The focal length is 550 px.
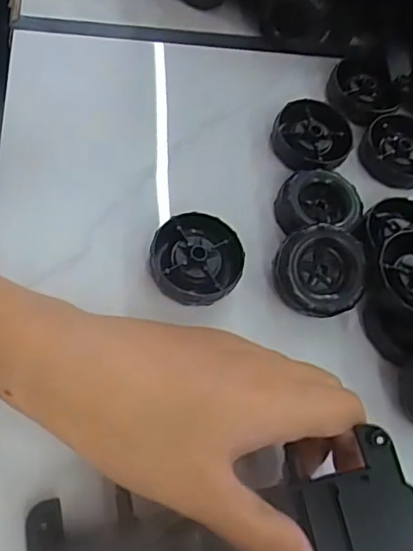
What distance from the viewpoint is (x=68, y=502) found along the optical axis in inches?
8.69

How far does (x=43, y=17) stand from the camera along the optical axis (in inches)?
13.42

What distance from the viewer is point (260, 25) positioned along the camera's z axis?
373 mm

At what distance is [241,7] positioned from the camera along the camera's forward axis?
37.1 cm

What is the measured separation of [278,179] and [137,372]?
0.583 ft

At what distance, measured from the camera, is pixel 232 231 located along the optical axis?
28.5 cm

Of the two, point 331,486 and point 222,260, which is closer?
point 331,486

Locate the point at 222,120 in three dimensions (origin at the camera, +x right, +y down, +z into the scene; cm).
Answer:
(1.0, -9.5, 33.5)

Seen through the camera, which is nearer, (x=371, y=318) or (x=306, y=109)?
(x=371, y=318)

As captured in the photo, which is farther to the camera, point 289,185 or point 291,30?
point 291,30

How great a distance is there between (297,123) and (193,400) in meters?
0.203

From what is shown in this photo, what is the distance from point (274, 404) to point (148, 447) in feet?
0.152

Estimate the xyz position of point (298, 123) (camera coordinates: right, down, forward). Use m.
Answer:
(0.055, -0.091, 0.329)

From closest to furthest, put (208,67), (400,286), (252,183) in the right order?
(400,286)
(252,183)
(208,67)

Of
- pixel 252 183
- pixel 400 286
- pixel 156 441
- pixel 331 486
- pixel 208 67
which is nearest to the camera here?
pixel 156 441

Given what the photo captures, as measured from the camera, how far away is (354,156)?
33.2cm

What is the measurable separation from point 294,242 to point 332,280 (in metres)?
0.028

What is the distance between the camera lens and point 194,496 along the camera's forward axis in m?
0.191

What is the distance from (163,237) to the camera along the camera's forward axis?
0.281 m

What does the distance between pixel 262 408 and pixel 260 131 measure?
0.639 feet

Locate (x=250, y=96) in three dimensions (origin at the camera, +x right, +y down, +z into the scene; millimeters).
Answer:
(28, -114, 347)

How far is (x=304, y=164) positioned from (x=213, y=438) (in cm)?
18.0

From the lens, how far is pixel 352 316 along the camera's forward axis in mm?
296
